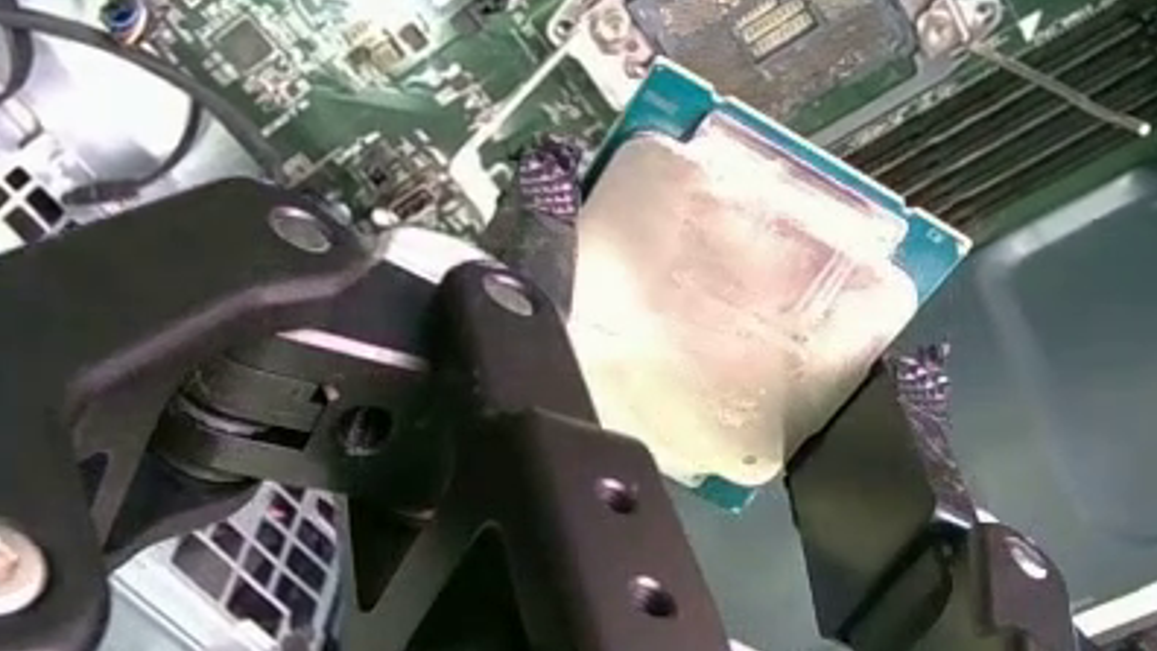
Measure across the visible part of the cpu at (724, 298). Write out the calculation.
Real size: about 4.2 cm
Endpoints: (579, 209), (857, 381)
Apparent size = sqrt((857 - 579)^2 + (381 - 209)^2) = 327 px
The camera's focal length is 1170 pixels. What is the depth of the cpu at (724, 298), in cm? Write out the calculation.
Depth = focal length * real size / apparent size = 1170 * 4.2 / 327 = 15.0 cm
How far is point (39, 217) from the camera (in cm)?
33.6
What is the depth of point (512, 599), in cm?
8.4
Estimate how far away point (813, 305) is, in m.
0.143
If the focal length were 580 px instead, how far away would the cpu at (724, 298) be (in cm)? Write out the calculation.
Depth = focal length * real size / apparent size = 580 * 4.2 / 327 = 7.4 cm
